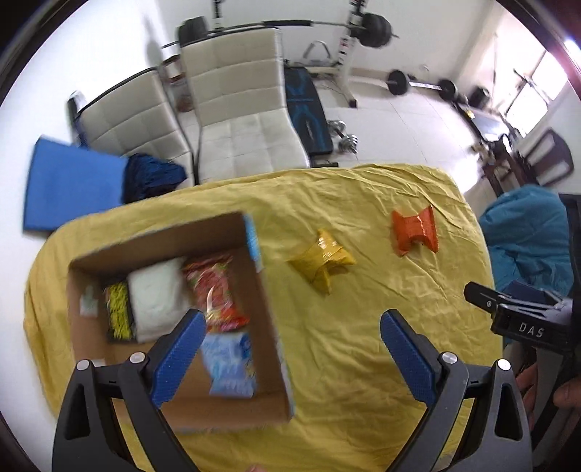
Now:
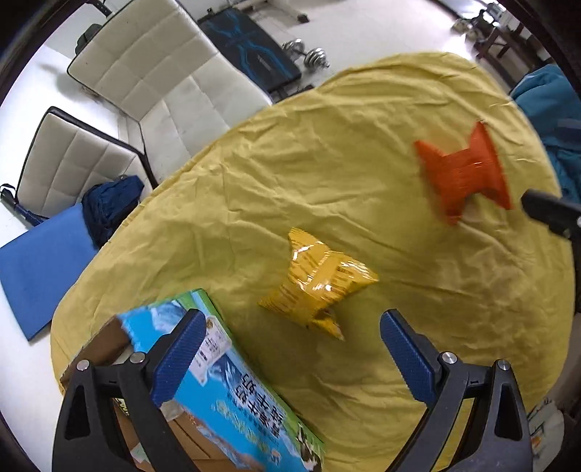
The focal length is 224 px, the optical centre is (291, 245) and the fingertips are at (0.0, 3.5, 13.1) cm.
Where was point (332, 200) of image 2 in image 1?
[342, 224]
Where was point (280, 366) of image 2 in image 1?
[284, 305]
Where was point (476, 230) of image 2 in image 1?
[416, 264]
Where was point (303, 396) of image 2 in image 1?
[291, 332]
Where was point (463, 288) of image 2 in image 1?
[403, 292]
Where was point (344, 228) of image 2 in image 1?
[345, 238]
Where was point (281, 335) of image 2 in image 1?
[293, 284]
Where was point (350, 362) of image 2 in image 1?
[327, 316]
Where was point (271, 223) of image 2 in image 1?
[310, 222]
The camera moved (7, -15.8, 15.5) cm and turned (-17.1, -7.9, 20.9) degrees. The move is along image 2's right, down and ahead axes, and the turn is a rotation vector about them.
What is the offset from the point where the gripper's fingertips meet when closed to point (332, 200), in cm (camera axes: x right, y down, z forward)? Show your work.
Match in image 1: (342, 224)
Lens distortion: small
With the camera's turn undone = (342, 224) rotated by (17.1, 7.9, -20.9) degrees = (356, 125)
Parallax in y = 125 − 200 = -75 px
Pixels from centre = 125 − 245 = -120 px
Depth = (focal length × move down − pixels from centre × move ahead) / parallax = (224 × (-15.8) − (-120) × 15.5) / (-75) = (-3539.2 − (-1860)) / (-75) = -1679.2 / (-75) = 22.4 cm
Right of the camera = (x − centre x) × depth / focal length = (332 − 291) × 22.4 / 224 = 4.1 cm
Down from the camera = (y − centre y) × depth / focal length = (200 − 245) × 22.4 / 224 = -4.5 cm
From the fingertips = (right, down, depth) − fingertips = (4.1, -4.5, 22.4) − (0.0, 3.5, 13.1) = (4.1, -8.0, 9.3) cm
Between the fingers? no
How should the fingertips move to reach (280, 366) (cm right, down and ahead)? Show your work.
Match in image 1: (284, 305)
Lens distortion: too large to triangulate
Estimated depth ≈ 22.9 cm
Right of the camera ≈ -1.3 cm
Down from the camera ≈ 13.8 cm
From the fingertips = (right, down, depth) − fingertips = (-1.3, 13.8, 22.9) − (0.0, 3.5, 13.1) = (-1.3, 10.3, 9.8) cm
Between the fingers? no
